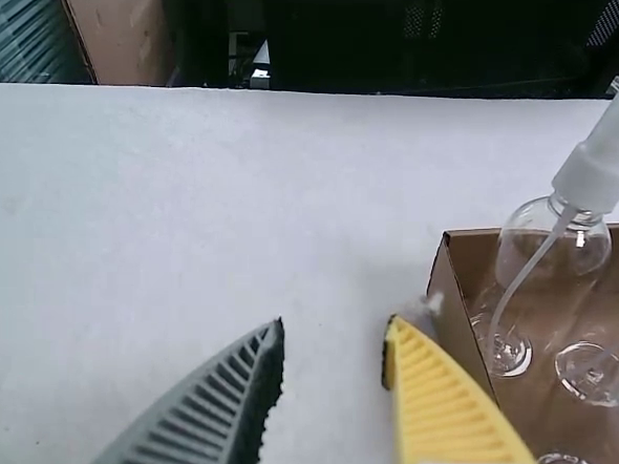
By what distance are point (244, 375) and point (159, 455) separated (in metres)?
0.026

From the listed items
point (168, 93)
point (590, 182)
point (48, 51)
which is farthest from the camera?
point (48, 51)

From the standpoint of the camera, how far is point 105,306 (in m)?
0.272

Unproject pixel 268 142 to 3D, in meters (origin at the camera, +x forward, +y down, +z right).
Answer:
(0.388, -0.073, -0.034)

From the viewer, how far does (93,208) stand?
1.088ft

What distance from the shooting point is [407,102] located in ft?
1.361

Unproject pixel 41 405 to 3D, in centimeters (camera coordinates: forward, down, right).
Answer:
(23.0, 8.4, -12.9)

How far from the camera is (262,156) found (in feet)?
1.230

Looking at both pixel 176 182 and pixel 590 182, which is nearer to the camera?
pixel 590 182

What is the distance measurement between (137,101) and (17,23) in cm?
79.6

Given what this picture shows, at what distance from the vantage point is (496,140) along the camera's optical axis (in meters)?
0.380

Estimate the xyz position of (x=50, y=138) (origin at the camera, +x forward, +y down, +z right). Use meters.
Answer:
(0.392, -0.076, -0.210)

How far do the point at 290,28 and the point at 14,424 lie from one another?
52.0cm

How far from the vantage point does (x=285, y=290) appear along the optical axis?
0.921 ft

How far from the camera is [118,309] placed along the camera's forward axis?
271 millimetres

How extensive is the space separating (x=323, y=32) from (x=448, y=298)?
43.9cm

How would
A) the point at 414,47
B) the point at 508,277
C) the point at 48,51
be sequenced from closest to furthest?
the point at 508,277 → the point at 414,47 → the point at 48,51

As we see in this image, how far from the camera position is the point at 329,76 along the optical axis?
62.3cm

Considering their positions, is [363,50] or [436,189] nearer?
[436,189]

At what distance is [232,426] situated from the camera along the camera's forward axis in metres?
0.088

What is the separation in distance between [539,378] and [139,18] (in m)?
1.240

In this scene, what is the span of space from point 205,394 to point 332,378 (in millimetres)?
154
